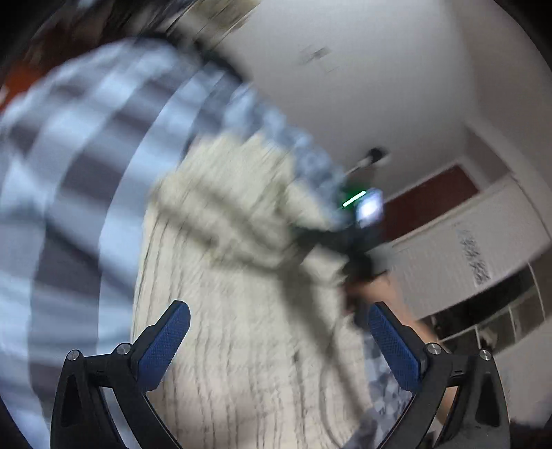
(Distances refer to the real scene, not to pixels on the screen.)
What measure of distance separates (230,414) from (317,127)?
7.681 ft

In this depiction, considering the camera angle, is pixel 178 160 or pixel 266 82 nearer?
pixel 178 160

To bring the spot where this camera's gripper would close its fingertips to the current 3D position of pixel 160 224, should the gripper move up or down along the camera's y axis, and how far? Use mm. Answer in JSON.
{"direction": "up", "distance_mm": 53}

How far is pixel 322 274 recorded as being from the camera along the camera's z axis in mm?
529

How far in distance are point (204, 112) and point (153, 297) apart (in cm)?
44.6

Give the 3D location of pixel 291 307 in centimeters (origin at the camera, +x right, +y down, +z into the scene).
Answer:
(2.1, 12.7, 37.7)

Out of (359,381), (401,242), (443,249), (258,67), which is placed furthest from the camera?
(401,242)

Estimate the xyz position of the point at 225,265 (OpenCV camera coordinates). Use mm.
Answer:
(-79, 38, 299)

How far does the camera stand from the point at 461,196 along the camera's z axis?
6.744ft

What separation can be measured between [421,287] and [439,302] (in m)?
0.256

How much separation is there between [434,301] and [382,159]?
1648 millimetres

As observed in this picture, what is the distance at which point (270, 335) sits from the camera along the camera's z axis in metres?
0.305

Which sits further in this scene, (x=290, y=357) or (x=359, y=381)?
(x=359, y=381)

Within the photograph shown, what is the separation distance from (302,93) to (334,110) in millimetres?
387

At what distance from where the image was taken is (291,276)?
1.378 feet

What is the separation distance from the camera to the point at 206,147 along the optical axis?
1.272 feet

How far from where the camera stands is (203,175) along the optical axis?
0.338m

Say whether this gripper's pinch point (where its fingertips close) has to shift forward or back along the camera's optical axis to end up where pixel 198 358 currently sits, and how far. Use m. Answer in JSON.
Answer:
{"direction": "forward", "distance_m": 0.069}

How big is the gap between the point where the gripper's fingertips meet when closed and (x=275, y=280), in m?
0.249

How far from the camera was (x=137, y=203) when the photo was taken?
230 mm

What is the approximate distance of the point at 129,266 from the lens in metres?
0.189

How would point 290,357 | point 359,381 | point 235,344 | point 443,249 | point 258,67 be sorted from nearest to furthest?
point 235,344 → point 290,357 → point 359,381 → point 258,67 → point 443,249

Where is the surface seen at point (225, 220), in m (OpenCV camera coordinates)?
(-0.089, -0.030, 0.339)

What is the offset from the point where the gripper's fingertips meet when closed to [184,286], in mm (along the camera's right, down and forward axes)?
(-112, 21, 96)

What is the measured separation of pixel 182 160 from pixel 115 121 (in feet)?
0.489

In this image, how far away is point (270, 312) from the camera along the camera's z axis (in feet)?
1.078

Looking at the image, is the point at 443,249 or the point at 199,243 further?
the point at 443,249
